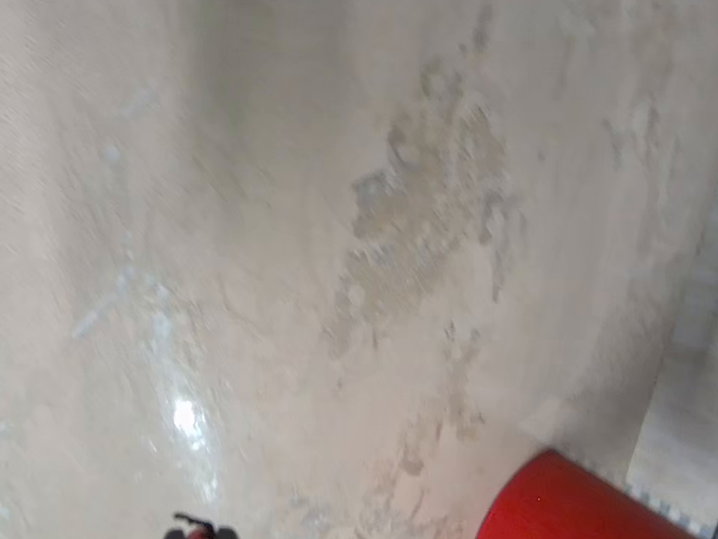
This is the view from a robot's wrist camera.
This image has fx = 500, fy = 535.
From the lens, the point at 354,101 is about 7.5 inches away.
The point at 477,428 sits 12.9 inches from the camera.
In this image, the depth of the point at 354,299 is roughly 8.7 inches.
